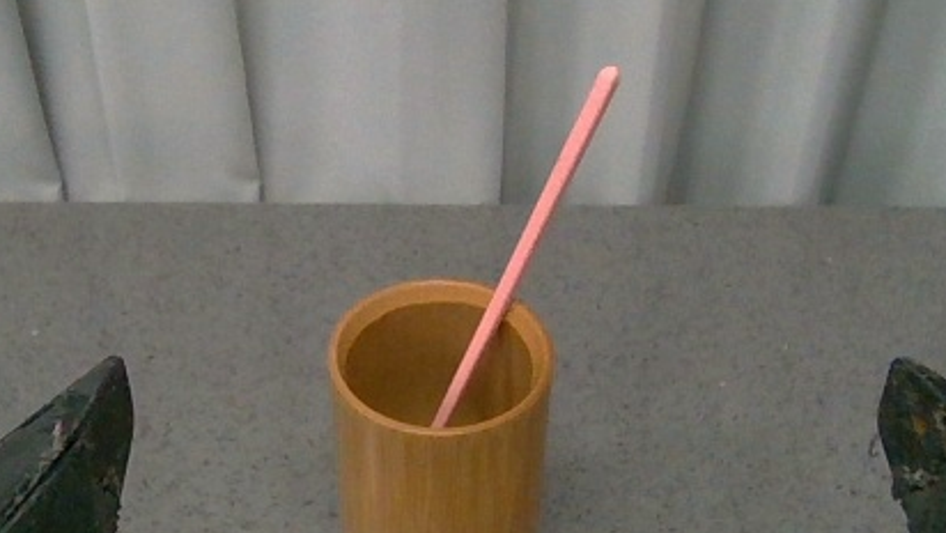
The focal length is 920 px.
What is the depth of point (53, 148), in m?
0.643
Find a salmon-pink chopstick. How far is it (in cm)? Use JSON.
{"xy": [607, 79], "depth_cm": 32.6}
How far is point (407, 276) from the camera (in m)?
0.569
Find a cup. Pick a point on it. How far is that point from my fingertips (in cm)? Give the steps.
Where the fingertips would meet: pixel (483, 381), depth ≈ 10.0 cm
Cup: pixel (439, 504), depth ≈ 30.9 cm
Forward = object depth - fingertip depth = 30.9 - 10.0 = 20.9 cm
Right of the fingertips ≈ 0.2 cm
Down from the fingertips ≈ 8.9 cm
Straight-line distance = sqrt(forward^2 + right^2 + down^2) = sqrt(20.9^2 + 0.2^2 + 8.9^2) = 22.7 cm
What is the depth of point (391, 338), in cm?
35.8
